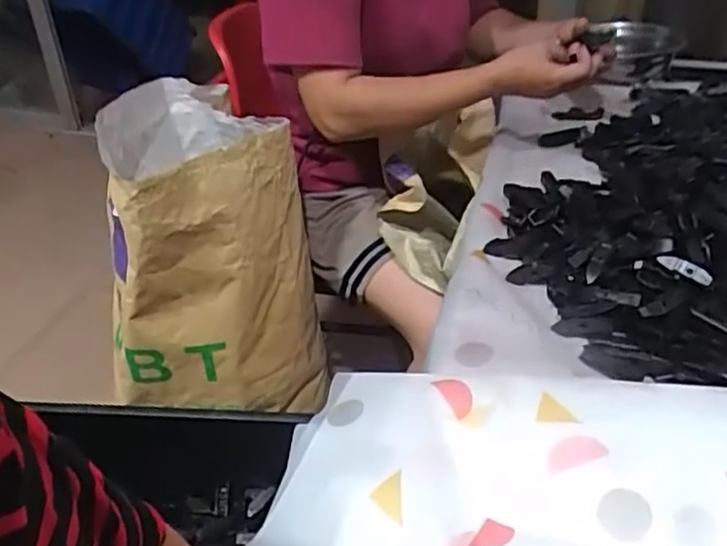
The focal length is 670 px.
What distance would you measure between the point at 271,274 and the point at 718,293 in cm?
50.0

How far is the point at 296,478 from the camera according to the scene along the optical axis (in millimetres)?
447

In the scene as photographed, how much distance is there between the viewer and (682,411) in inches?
16.68

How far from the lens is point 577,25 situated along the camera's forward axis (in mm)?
815

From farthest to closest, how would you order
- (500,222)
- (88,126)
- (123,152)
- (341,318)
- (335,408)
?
(88,126), (341,318), (123,152), (500,222), (335,408)

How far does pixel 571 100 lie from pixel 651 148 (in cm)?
17.3

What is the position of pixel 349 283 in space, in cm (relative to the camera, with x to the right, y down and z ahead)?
(-2.0, 1.5, 94.3)

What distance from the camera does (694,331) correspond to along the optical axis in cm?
55.2

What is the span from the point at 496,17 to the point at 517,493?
77.3 cm

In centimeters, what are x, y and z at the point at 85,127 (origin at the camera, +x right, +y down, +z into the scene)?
(-87.2, -45.6, 210.5)

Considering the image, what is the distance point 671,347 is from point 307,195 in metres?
0.55

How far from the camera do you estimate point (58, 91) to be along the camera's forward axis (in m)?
2.22

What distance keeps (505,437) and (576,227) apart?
292 millimetres

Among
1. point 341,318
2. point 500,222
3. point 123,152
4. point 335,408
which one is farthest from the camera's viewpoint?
point 341,318

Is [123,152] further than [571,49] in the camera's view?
Yes

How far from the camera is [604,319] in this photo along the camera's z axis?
0.57 metres

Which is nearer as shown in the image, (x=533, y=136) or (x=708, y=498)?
(x=708, y=498)

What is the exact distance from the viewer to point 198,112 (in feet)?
3.25

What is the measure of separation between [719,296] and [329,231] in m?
0.55

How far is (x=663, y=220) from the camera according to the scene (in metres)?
0.60

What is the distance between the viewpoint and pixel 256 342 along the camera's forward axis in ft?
2.86

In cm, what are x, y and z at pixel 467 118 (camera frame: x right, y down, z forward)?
(13.7, -20.3, 88.0)

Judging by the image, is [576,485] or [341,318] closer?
[576,485]
